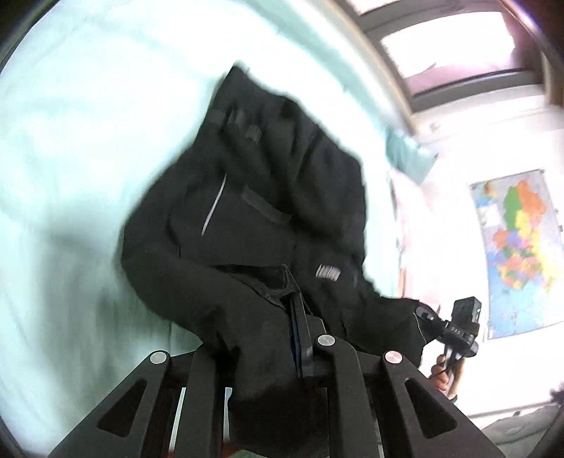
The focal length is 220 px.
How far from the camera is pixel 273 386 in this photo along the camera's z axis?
0.063m

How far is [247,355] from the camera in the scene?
0.230ft

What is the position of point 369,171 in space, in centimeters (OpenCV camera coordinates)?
(31.8, -24.2, 69.3)

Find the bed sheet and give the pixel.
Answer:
(71, 176)

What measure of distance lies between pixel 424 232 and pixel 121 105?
41.98 inches

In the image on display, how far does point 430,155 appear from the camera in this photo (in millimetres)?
856

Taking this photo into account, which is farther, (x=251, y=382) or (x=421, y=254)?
(x=421, y=254)

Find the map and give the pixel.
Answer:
(518, 254)

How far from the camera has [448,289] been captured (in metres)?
0.841

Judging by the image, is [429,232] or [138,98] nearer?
[138,98]

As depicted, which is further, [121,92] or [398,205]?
[398,205]

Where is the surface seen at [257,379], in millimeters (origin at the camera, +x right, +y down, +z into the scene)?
(-7, 48, 64)

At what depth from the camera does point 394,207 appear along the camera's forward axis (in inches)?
33.49

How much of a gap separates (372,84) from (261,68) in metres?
0.719

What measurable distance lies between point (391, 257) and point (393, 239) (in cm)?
8.7

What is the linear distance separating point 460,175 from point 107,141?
1418 mm

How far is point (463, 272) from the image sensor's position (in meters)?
0.804

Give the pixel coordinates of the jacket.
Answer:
(254, 211)

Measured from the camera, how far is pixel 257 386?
2.41 inches

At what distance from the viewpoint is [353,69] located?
671mm
